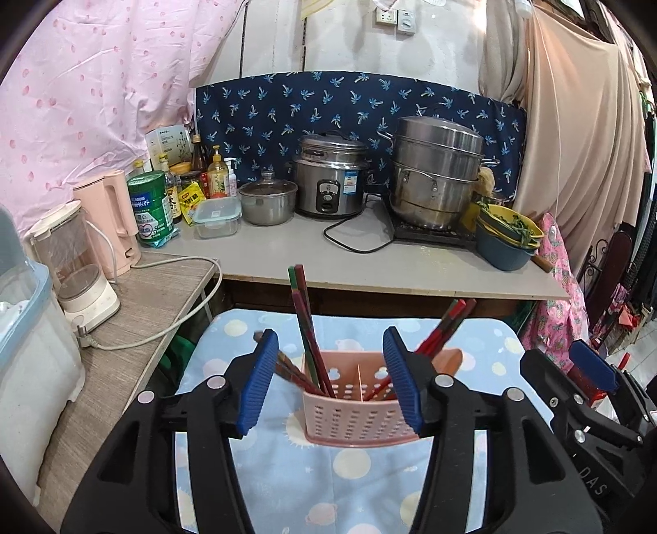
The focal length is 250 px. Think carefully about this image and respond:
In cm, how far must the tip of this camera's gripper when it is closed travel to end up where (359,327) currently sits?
36.5

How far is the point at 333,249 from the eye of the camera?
0.660 metres

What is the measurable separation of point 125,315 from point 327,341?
0.399 meters

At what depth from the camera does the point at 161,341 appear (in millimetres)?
333

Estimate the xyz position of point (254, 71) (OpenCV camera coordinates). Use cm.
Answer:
(-32.7, -84.8, 82.3)

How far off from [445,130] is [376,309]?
0.501 metres

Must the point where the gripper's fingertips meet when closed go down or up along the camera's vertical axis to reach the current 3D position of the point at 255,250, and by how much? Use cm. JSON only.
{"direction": "up", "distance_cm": 7.5}

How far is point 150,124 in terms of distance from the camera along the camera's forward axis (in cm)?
64.4

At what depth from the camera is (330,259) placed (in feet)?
2.035

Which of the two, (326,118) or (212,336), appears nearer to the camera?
(212,336)

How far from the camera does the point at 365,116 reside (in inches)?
33.04

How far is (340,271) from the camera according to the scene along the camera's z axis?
581mm

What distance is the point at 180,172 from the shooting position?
2.533 feet

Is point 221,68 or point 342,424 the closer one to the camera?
point 342,424

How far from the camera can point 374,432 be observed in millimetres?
256

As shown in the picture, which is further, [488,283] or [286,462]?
[488,283]

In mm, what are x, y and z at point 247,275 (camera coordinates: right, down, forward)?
(-184, 19, 546)

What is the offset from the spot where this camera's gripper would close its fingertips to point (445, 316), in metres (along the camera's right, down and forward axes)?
(0.120, 0.016, 0.107)

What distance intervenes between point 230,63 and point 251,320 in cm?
109.7

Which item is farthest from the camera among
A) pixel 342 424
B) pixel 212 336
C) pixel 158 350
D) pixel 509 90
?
pixel 509 90

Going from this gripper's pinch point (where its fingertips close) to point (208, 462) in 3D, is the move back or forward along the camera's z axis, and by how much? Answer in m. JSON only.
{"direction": "back", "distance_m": 0.088}

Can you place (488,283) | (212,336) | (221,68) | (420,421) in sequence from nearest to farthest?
(420,421)
(212,336)
(488,283)
(221,68)

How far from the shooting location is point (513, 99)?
69.9 centimetres

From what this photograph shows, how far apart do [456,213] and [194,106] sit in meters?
1.116

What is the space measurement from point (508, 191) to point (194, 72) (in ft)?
4.515

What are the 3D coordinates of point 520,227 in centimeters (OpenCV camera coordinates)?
(53.0, -10.7, 54.6)

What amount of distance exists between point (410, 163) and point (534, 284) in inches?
20.90
